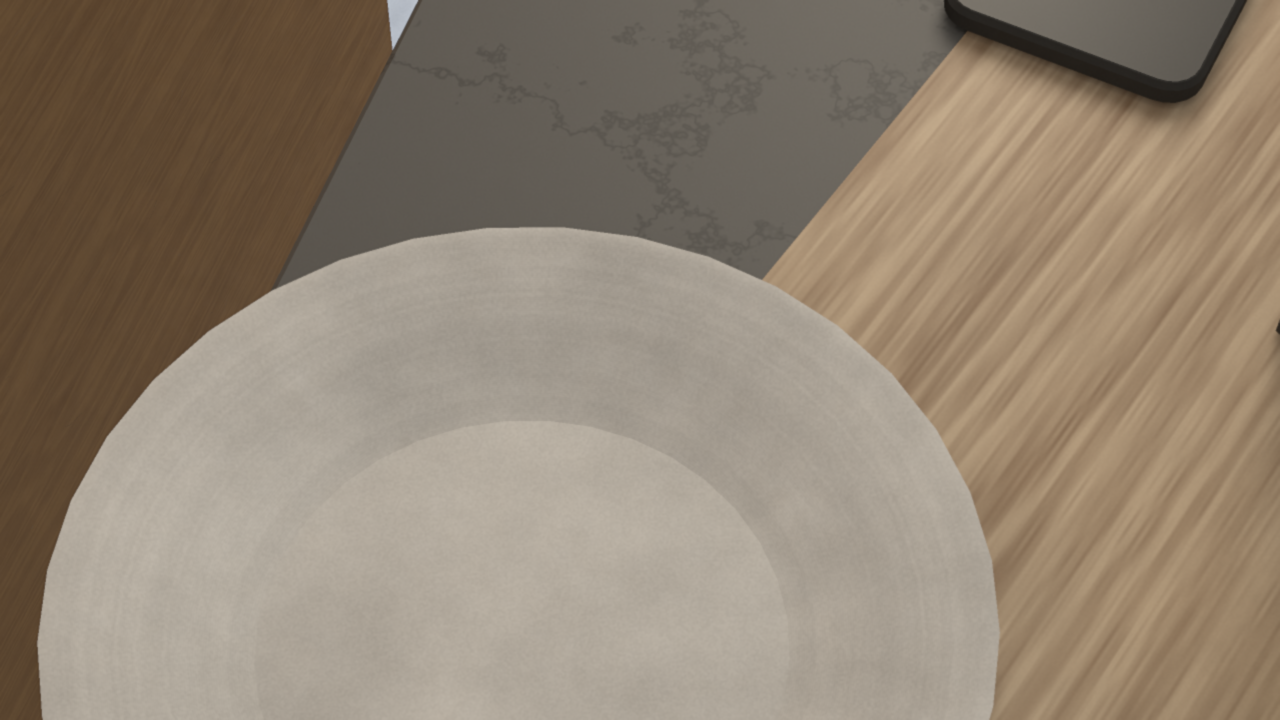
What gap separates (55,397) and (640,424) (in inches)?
20.51

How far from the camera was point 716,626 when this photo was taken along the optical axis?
61.4 cm

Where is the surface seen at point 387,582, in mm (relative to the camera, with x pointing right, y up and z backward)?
(-61, -54, -621)

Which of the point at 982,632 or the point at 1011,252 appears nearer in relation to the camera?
the point at 982,632

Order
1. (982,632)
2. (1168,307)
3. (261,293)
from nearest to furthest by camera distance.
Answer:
(982,632) → (1168,307) → (261,293)

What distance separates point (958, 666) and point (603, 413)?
0.379 ft

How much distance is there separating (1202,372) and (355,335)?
0.217 m

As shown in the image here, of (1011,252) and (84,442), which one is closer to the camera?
(1011,252)

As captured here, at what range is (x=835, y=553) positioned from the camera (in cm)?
62.0

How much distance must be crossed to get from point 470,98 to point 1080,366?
0.606ft

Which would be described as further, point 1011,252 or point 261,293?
point 261,293

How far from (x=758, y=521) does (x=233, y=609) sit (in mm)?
128

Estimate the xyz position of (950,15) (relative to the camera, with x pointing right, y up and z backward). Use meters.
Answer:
(0.088, 0.098, -0.732)

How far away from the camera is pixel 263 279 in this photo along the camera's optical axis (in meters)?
1.329

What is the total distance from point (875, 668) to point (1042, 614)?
0.160ft

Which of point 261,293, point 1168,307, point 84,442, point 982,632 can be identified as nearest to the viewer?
point 982,632

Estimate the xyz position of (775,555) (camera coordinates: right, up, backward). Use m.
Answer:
(0.033, -0.047, -0.625)

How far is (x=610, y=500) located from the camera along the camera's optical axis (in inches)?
25.00

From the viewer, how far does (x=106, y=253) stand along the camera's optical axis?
111.7cm

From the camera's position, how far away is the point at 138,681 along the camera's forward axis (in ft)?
1.946

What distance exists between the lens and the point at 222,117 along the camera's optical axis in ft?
3.974

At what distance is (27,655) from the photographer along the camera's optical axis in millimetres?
1148

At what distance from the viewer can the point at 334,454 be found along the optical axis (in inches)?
25.17
